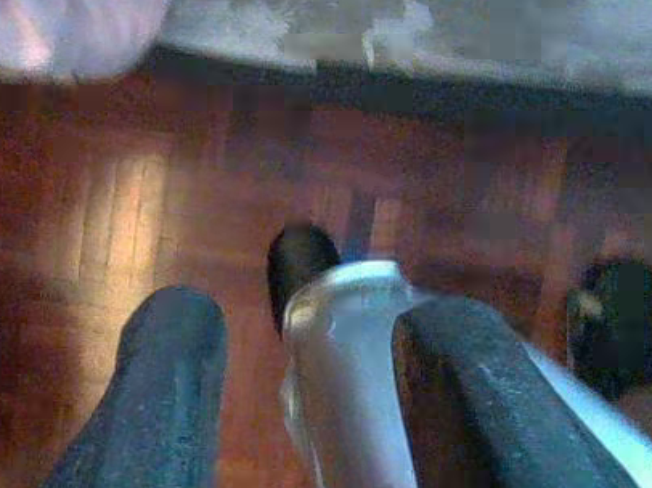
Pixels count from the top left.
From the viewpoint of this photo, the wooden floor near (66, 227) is 0.64 meters away.
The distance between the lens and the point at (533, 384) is 0.07 meters.
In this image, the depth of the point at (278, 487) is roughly 0.66 meters.
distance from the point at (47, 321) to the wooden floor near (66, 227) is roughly 0.10 meters
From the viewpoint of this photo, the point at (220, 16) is 0.34 meters away.
